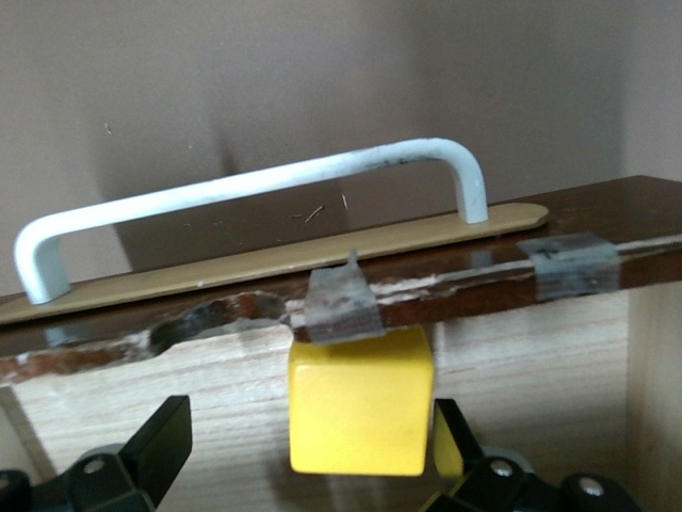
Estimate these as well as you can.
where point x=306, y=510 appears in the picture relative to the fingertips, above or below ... below
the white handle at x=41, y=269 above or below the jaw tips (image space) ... above
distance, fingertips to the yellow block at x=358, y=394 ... 36 mm
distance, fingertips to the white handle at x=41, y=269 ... 114 mm
